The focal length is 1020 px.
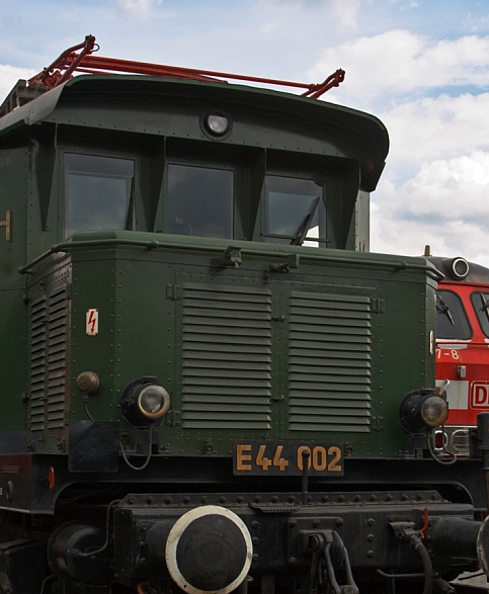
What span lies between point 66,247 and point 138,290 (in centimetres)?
48

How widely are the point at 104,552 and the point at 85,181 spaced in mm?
2420

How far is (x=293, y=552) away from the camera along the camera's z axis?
5.37 m

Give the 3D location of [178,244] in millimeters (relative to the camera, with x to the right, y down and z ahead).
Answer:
(-384, -307, 5955)

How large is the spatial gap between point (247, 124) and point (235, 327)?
5.16 ft

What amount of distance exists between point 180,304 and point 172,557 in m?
1.60

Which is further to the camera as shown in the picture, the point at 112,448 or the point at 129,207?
the point at 129,207

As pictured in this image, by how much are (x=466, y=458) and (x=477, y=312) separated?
229 inches

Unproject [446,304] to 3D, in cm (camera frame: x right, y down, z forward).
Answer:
(237, 8, 1207)

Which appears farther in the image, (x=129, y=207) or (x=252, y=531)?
(x=129, y=207)

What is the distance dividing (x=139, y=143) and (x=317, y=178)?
1.33 metres

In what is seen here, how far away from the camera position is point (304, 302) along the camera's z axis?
6.25 metres

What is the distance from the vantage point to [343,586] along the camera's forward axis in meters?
5.29

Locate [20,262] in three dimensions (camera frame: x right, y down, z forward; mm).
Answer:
(-1466, -226, 6662)

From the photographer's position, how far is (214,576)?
4884 mm

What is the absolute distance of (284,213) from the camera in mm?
7031

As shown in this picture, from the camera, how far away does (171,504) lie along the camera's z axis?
533 centimetres

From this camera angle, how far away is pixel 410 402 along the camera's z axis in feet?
21.0

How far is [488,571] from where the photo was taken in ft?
18.0

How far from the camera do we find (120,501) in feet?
17.3
